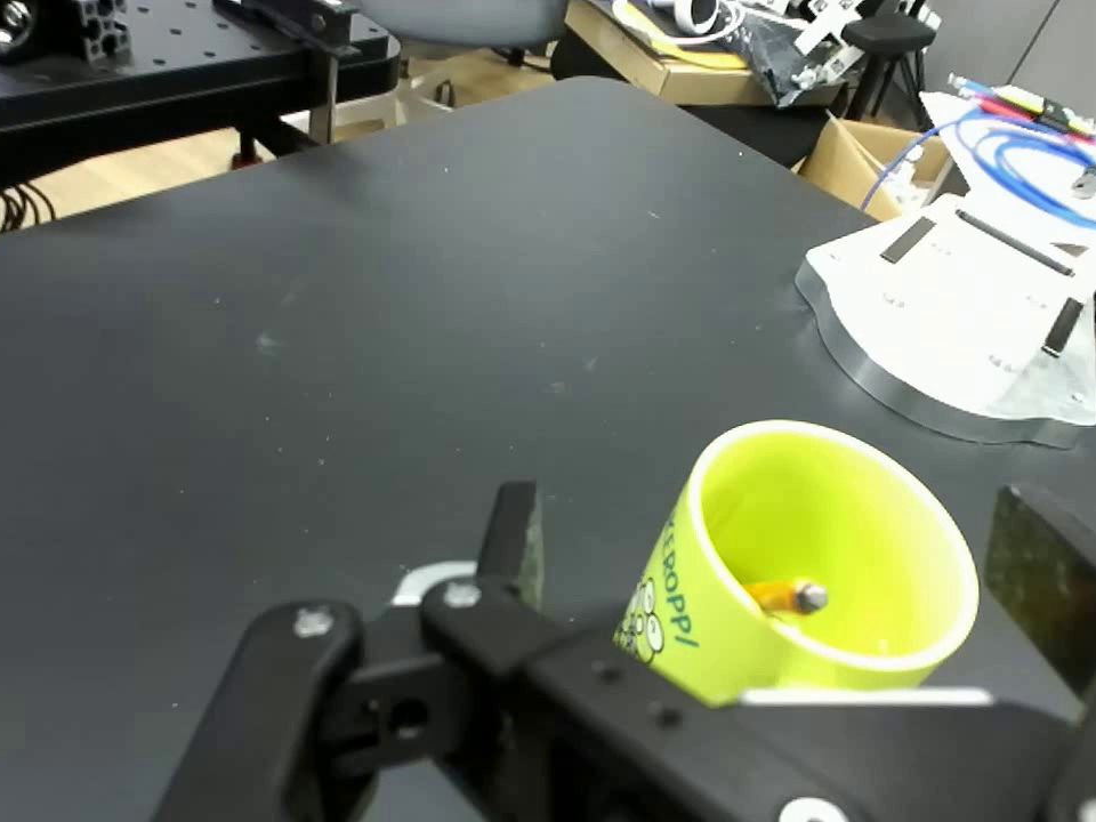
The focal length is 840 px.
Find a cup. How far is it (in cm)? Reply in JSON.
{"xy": [799, 506], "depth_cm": 27.5}
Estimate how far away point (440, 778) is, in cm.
24.9
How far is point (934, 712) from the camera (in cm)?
9.4
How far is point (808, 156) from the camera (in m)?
1.559
